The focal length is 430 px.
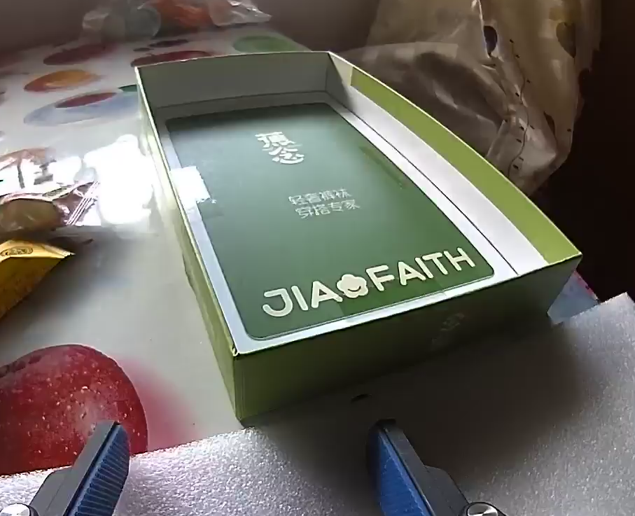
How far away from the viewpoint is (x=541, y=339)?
15.9cm

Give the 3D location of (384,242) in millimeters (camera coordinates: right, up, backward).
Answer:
(31, 7, -194)

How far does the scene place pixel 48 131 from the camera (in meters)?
0.259

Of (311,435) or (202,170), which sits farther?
(202,170)

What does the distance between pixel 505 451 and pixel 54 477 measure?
0.132 metres

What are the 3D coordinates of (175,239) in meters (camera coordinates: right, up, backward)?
(-0.062, 0.009, -0.183)

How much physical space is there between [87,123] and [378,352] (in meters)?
0.260

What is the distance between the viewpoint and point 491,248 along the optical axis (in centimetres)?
20.2

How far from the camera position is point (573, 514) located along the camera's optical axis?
106mm

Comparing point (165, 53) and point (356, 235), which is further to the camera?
point (165, 53)

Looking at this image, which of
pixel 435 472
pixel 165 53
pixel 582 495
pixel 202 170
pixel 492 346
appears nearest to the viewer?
pixel 435 472

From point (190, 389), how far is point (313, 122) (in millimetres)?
204

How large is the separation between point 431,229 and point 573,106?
517 millimetres

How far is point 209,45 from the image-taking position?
43.8 centimetres

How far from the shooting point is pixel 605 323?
0.559ft

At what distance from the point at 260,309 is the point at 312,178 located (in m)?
0.094

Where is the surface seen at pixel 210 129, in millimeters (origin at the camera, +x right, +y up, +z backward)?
(-65, 82, -259)

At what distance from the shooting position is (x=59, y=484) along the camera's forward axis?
2.79 inches

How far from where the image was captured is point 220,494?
10.2 cm

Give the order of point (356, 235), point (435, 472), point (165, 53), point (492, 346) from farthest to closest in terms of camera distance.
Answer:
point (165, 53)
point (356, 235)
point (492, 346)
point (435, 472)

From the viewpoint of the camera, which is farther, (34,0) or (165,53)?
(34,0)

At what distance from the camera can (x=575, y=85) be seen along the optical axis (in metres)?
0.521

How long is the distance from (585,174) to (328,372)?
29.87 inches
